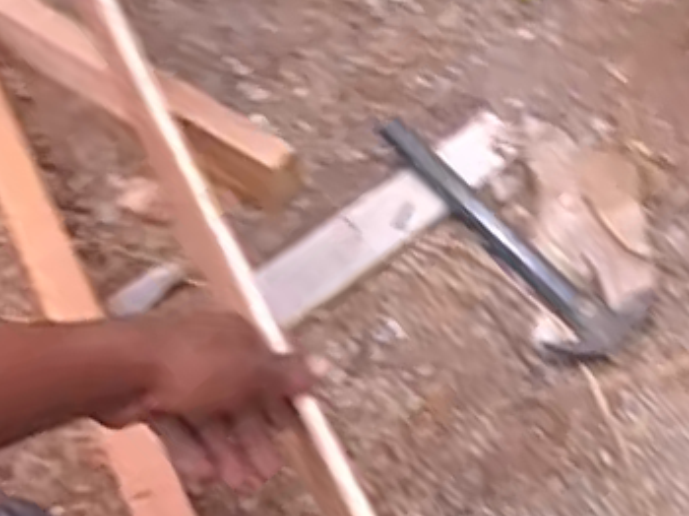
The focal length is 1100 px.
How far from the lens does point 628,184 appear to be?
1014mm

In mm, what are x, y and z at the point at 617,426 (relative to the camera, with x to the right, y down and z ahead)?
(218, 135, 854)

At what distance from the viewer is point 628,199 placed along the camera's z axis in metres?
1.001

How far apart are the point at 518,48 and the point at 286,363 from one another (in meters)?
0.659

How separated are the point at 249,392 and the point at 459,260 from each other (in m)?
0.406

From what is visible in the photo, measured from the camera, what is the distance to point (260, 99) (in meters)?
1.126

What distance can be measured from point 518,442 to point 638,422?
99 mm

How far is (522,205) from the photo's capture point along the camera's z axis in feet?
3.296

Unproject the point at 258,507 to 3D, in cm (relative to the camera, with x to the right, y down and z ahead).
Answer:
(-6.4, 19.0, 83.5)

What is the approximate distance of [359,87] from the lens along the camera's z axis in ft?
3.683

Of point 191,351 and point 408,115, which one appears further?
point 408,115

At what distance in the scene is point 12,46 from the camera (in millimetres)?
1162

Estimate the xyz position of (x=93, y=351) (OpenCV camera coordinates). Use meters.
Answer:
(-0.114, 0.044, 0.515)

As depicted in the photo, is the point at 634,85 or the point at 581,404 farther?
the point at 634,85

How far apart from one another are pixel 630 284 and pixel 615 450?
0.165 meters

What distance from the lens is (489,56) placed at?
3.793ft

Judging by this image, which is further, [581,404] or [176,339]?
[581,404]

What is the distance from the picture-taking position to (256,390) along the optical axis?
60.9 centimetres

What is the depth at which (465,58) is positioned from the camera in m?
1.157

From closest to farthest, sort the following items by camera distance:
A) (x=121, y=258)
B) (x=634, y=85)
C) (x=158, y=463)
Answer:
1. (x=158, y=463)
2. (x=121, y=258)
3. (x=634, y=85)

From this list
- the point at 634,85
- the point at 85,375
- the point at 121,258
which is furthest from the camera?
the point at 634,85

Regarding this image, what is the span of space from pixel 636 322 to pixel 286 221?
0.336 meters

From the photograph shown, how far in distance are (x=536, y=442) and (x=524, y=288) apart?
6.07 inches
